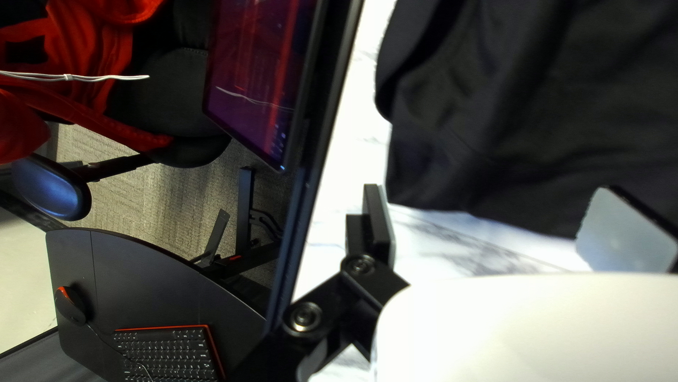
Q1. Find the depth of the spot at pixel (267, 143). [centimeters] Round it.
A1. 32

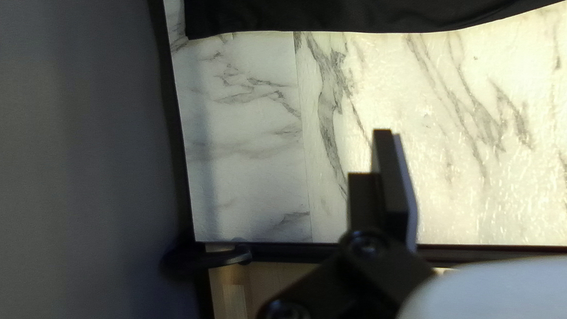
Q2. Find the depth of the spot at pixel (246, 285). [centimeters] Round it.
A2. 67

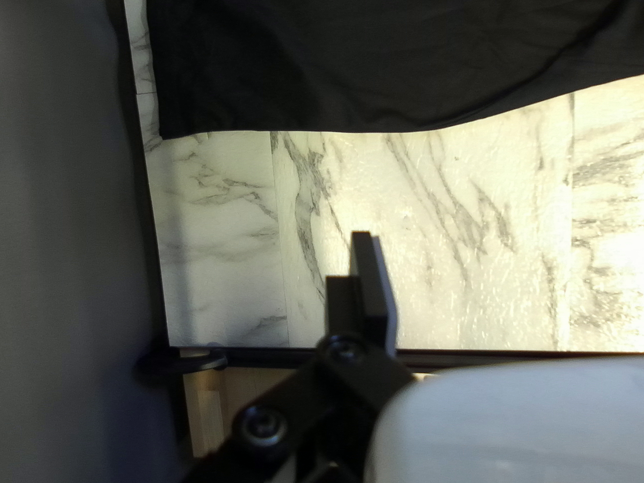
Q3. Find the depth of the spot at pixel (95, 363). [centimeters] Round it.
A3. 55

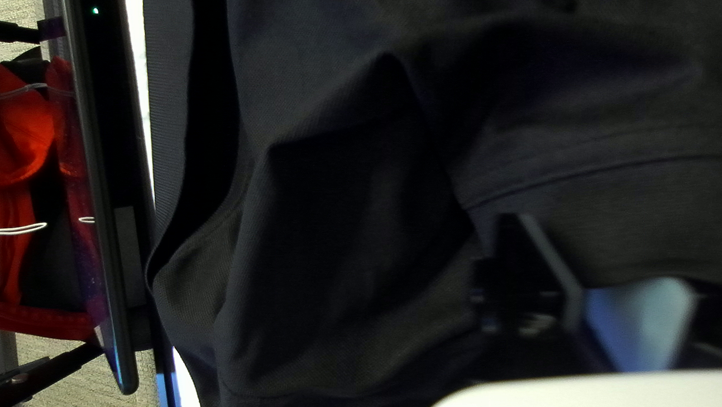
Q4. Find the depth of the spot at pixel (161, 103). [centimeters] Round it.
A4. 24

